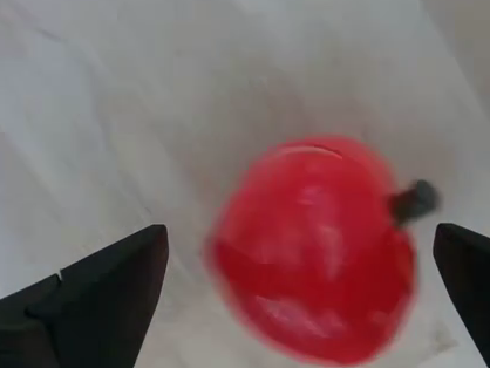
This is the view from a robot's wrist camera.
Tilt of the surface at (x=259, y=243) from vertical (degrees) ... 59
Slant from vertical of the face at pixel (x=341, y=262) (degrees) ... 79
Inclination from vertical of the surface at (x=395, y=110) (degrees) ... 90
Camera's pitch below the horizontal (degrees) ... 74
